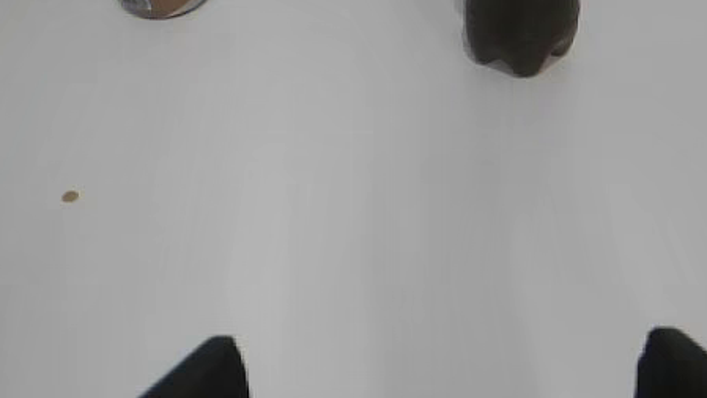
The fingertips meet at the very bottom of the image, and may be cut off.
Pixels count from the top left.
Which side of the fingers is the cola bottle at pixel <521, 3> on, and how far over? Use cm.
Right: 4.2 cm.
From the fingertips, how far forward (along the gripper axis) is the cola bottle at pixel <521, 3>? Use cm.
~28.8 cm.
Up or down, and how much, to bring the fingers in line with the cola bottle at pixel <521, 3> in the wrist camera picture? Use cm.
Up: 1.8 cm.
